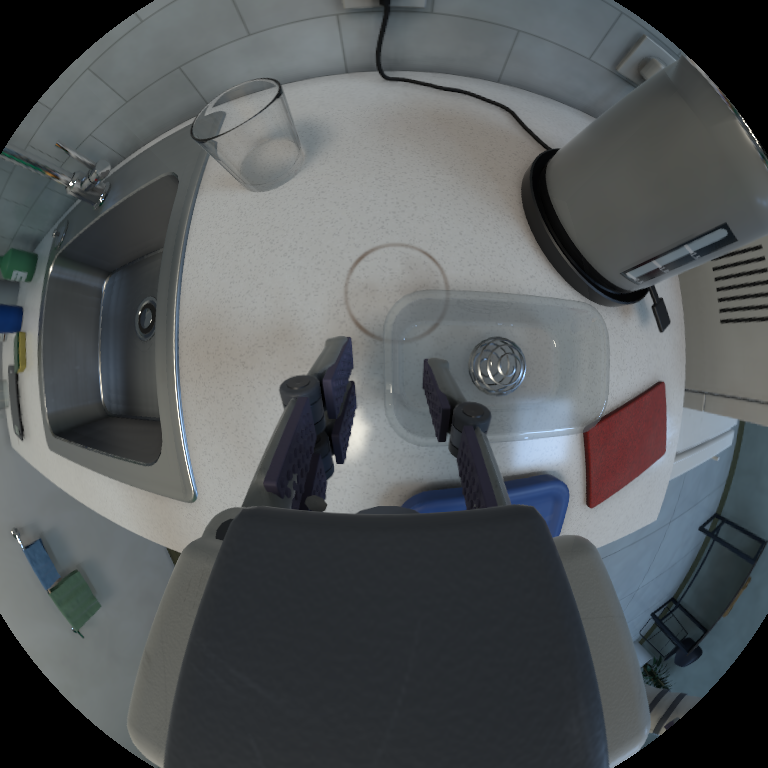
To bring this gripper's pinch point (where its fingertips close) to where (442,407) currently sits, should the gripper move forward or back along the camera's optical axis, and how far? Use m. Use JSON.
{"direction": "back", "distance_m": 0.030}

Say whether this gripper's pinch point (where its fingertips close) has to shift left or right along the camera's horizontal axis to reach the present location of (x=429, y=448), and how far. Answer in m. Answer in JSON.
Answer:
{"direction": "right", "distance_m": 0.035}

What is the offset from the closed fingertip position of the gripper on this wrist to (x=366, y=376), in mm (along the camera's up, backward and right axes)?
(9, -77, -16)

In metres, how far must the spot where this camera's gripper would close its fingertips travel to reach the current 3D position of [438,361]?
0.030

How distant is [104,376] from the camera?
0.391m

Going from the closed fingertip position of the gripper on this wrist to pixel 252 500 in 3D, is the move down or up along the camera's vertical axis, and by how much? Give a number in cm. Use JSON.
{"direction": "down", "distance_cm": 2.4}

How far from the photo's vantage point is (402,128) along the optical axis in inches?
7.33

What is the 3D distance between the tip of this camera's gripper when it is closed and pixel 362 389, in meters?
0.080

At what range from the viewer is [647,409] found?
0.648 ft

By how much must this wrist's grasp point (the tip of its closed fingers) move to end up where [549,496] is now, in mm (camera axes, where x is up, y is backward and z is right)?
(-101, -69, 150)

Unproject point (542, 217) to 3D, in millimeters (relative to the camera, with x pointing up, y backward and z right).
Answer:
(143, -172, 136)

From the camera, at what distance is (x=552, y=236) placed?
0.571 ft

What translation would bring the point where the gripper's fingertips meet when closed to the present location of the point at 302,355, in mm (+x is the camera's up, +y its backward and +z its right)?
(26, -76, -68)

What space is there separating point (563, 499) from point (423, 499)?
139mm

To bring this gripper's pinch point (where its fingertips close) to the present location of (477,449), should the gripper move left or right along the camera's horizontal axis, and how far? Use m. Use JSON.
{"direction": "right", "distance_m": 0.028}

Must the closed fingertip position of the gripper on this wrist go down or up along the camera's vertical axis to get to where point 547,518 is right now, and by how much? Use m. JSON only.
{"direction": "down", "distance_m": 0.126}

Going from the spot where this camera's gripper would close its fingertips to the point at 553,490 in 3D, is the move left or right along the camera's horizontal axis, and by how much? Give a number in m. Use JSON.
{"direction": "right", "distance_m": 0.151}

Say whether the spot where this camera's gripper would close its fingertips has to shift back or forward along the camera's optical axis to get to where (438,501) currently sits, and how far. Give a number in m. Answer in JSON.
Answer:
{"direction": "forward", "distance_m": 0.059}
